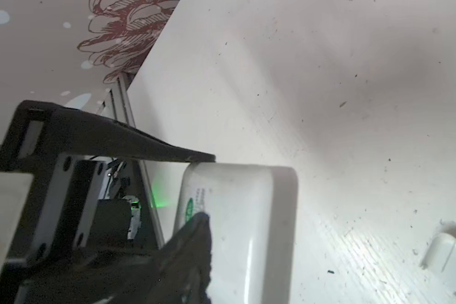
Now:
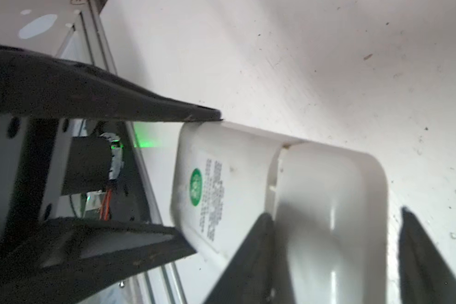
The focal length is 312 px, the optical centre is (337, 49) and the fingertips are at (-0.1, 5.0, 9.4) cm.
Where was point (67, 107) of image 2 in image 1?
[103, 149]
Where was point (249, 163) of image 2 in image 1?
[220, 182]
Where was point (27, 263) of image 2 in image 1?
[65, 269]
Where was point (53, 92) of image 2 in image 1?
[95, 138]
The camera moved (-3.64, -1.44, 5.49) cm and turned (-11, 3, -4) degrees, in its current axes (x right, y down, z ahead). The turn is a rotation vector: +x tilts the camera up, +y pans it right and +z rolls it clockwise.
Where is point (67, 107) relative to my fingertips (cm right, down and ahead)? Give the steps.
Match in image 1: (103, 149)
Lens distortion: small, but non-square pixels can throw off triangulation
Estimated depth ≈ 12.4 cm
Right of the camera = (x - centre x) × depth / focal length = (67 - 337) × 12.4 / 312 = -10.7 cm
Down from the camera = (y - centre y) × depth / focal length = (107 - 49) × 12.4 / 312 = 2.3 cm
From the fingertips = (right, down, depth) - fingertips = (-10.7, 2.3, 12.4) - (-0.1, 5.0, 9.4) = (-10.6, -2.7, 3.0) cm
Between the fingers? no
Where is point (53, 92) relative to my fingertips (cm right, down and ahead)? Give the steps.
Match in image 1: (95, 138)
Lens distortion: small, but non-square pixels can throw off triangulation
Estimated depth ≈ 12.2 cm
Right of the camera = (x - centre x) × depth / focal length = (53 - 337) × 12.2 / 312 = -11.1 cm
Down from the camera = (y - centre y) × depth / focal length = (92 - 49) × 12.2 / 312 = 1.7 cm
From the fingertips = (right, down, depth) - fingertips = (-11.1, 1.7, 12.2) - (-0.1, 5.0, 9.4) = (-11.0, -3.3, 2.8) cm
Between the fingers? no
